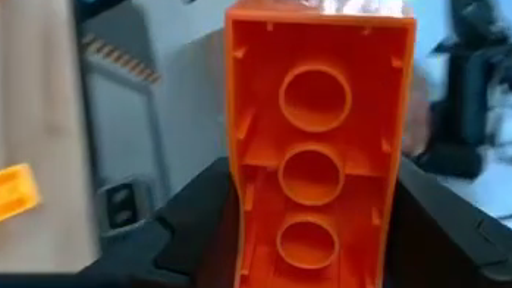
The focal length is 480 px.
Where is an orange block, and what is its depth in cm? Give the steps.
Location: (313, 162)
Edges: (226, 147), (399, 158)
Size in the image = sqrt((399 - 226)^2 + (158 - 147)^2) = 173 px
True size ≈ 3.2 cm
Distance = focal length * true size / size in the image = 480 * 3.2 / 173 = 8.9 cm
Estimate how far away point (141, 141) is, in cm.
216.9
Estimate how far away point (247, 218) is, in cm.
9.8
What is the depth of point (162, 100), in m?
2.514
